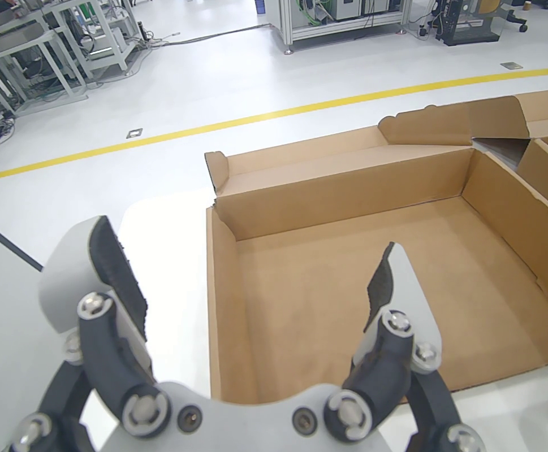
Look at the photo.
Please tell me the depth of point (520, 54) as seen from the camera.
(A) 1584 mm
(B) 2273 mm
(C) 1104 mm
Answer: (B) 2273 mm
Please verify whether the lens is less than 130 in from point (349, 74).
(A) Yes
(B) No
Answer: (A) Yes
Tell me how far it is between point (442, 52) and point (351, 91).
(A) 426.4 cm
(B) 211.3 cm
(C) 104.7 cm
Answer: (C) 104.7 cm
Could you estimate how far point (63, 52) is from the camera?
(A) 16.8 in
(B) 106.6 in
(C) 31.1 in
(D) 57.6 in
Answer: (B) 106.6 in
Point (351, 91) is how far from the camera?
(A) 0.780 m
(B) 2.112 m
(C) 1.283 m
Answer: (B) 2.112 m
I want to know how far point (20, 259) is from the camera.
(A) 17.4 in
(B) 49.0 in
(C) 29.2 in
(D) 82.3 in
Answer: (A) 17.4 in
